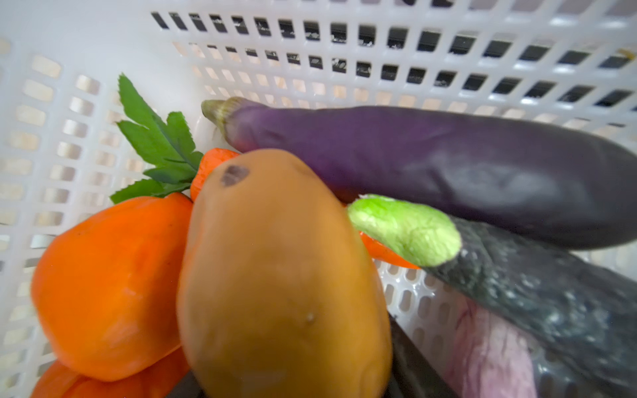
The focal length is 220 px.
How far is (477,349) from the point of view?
9.1 centimetres

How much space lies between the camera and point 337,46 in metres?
0.089

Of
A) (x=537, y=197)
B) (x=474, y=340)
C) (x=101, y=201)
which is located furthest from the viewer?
(x=101, y=201)

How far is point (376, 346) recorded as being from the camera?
0.199ft

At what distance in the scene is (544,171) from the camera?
72 millimetres

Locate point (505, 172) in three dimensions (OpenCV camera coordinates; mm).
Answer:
(66, -5, 74)

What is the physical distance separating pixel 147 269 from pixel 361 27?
0.116 m

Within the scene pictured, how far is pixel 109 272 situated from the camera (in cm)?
8.0

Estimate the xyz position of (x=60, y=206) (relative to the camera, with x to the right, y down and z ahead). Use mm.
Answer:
(-119, 8, 107)

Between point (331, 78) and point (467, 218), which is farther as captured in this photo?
point (331, 78)

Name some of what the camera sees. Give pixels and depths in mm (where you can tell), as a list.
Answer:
- brown potato (275,258)
- purple eggplant (430,155): 80 mm

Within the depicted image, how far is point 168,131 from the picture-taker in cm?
12.8

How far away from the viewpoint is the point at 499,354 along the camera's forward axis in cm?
8.7

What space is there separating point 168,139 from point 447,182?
138 millimetres

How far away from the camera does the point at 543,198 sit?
0.073 meters

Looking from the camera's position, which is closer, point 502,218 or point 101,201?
point 502,218

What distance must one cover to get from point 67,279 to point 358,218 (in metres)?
0.107

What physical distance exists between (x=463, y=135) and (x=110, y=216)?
138 millimetres
